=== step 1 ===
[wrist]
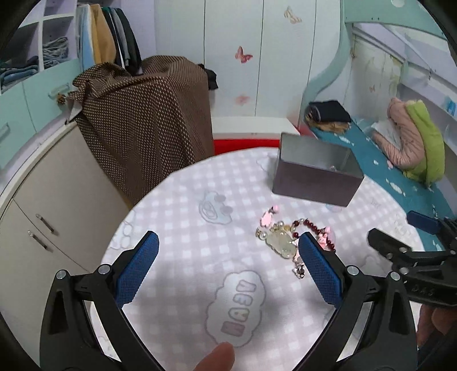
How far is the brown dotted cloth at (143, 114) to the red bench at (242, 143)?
around 700 millimetres
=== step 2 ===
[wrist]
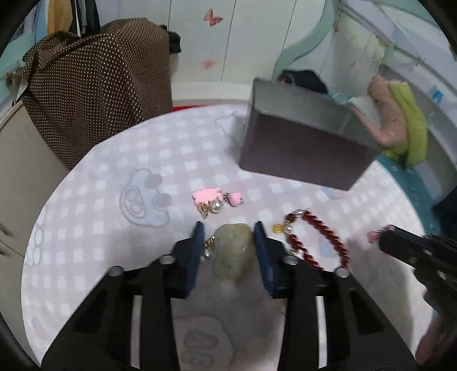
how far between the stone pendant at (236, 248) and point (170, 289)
around 54 millimetres
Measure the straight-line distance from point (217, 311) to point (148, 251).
around 67 millimetres
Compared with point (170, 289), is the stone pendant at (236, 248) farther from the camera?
yes
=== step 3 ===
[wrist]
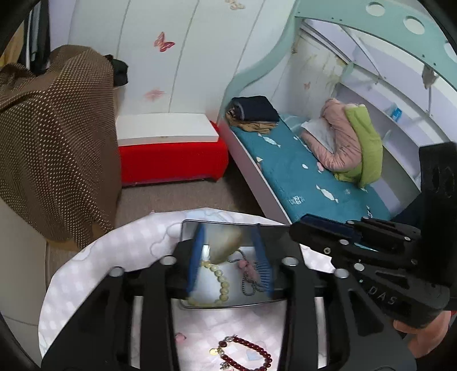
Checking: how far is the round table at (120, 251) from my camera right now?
around 190 millimetres
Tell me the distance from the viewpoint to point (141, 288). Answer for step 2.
around 60 millimetres
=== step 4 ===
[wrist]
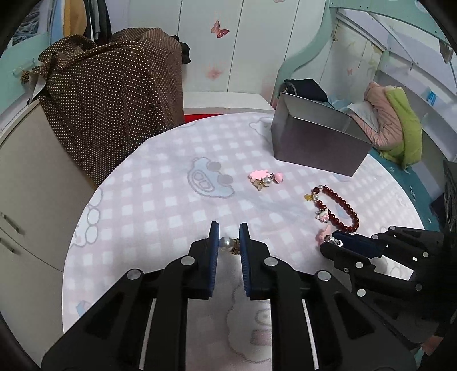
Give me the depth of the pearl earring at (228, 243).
around 132 millimetres
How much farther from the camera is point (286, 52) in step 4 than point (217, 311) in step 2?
907 millimetres
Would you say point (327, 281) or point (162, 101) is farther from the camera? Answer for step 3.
point (162, 101)
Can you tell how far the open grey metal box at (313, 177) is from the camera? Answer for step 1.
around 239 millimetres
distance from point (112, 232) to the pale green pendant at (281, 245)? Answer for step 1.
around 913 millimetres
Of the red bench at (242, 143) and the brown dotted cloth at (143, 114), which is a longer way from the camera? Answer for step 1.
the red bench
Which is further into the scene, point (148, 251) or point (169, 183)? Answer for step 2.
point (169, 183)
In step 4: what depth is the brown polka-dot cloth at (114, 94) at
around 409 millimetres
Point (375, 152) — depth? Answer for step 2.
around 129 millimetres
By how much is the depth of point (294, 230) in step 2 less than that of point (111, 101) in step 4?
276 millimetres
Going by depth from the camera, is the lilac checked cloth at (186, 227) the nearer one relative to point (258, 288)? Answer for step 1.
no
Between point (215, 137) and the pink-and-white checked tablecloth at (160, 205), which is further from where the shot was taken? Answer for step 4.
point (215, 137)
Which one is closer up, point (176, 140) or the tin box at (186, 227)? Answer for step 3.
the tin box at (186, 227)
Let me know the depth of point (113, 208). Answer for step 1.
around 801 millimetres
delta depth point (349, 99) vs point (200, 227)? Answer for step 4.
around 1167 millimetres
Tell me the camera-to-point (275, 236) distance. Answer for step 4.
around 160 millimetres
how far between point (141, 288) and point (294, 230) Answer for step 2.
around 126 millimetres
